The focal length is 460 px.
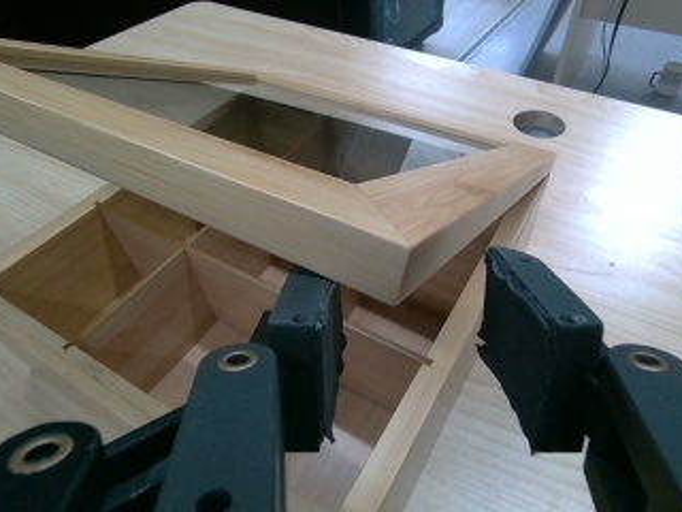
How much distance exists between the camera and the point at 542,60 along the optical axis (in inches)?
68.53

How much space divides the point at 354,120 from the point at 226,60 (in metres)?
0.324

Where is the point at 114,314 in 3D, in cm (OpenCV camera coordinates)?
(-10.4, 2.7, 22.2)

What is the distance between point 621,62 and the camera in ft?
6.096

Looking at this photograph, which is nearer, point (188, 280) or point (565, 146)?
point (188, 280)

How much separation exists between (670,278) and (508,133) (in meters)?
0.194

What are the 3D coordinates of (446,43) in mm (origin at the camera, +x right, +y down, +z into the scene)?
(480, -959, 2056)

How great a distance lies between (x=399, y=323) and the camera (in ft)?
0.929

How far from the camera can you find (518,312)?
3.05 inches

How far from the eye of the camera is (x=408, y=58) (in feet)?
1.773

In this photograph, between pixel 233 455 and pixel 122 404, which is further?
pixel 122 404

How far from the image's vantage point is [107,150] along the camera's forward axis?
0.354 ft

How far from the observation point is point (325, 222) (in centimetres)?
8.0

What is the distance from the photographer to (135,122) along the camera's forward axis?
11.9 centimetres

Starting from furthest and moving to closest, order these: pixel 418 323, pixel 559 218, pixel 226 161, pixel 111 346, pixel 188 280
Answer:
1. pixel 559 218
2. pixel 418 323
3. pixel 188 280
4. pixel 111 346
5. pixel 226 161

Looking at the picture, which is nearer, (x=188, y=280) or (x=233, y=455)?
(x=233, y=455)

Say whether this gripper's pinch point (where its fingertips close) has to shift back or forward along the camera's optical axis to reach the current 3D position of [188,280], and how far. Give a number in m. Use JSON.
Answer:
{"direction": "forward", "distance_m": 0.143}

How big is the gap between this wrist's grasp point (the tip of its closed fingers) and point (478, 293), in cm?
10.8

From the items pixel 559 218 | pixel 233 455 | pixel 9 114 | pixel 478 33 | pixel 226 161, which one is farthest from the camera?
pixel 478 33

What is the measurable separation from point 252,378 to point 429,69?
524mm

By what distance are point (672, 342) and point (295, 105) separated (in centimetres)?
28.3

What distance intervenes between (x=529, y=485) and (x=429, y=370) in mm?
95

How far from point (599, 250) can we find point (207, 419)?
13.08 inches

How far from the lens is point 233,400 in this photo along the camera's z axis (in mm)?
60

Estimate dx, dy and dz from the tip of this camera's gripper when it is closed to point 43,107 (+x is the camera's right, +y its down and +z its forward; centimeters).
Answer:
(-9.1, -4.3, 0.8)

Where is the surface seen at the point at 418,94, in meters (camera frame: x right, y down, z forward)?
(0.083, -0.169, 0.483)

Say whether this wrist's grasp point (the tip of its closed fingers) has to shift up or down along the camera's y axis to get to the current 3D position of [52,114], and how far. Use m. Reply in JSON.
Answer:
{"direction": "up", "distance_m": 0.041}
